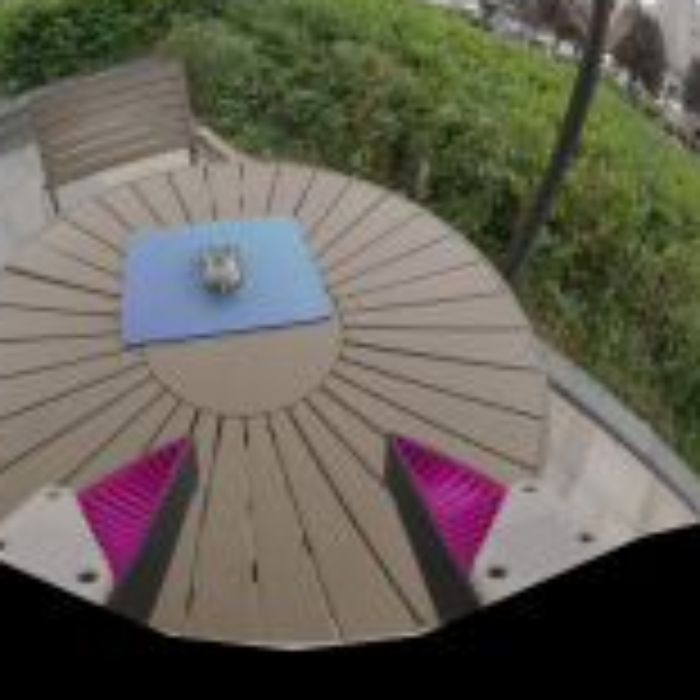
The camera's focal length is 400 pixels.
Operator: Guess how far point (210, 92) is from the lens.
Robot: That's 2.06 m.
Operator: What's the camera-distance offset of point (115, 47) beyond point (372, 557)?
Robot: 1.77 m more distance.
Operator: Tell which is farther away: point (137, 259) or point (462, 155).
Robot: The more distant is point (462, 155).
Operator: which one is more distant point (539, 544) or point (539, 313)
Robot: It would be point (539, 313).
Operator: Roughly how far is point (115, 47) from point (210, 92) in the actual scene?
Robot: About 1.30 m apart.
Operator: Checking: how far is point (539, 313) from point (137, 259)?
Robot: ~1.64 m
